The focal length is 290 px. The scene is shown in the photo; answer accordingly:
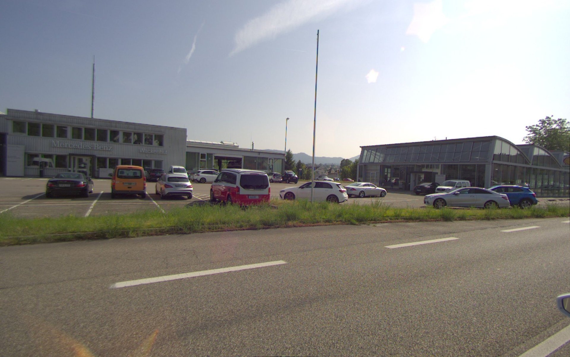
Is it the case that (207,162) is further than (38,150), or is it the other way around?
(207,162)

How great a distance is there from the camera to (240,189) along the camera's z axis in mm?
13886

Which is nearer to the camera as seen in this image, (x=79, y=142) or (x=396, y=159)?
(x=79, y=142)

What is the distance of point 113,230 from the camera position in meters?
7.84

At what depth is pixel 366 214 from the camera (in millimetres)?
11759

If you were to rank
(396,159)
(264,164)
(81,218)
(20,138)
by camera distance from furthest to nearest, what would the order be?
(264,164)
(396,159)
(20,138)
(81,218)

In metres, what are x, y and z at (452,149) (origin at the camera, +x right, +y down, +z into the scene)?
(20.83, -3.72, 36.81)

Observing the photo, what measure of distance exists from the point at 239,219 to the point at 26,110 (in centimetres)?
3356

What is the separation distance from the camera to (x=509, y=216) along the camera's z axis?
570 inches

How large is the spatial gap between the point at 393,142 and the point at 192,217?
1637 inches

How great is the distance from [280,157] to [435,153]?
24.6 m

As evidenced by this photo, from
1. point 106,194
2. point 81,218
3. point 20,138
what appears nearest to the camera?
point 81,218

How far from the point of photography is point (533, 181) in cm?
3926

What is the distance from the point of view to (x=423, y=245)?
24.1 ft

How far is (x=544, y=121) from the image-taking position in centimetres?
7325

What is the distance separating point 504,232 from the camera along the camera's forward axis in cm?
958

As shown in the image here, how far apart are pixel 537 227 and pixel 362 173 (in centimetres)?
3905

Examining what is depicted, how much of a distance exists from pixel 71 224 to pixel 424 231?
34.4 feet

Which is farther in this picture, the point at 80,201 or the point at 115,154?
the point at 115,154

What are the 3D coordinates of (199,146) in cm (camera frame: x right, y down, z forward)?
(-1329, -498, 4442)

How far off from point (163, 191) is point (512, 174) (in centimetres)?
4009

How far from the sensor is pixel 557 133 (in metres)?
71.4

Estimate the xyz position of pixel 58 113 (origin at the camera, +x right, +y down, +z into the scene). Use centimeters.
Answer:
(-2477, -697, 3161)
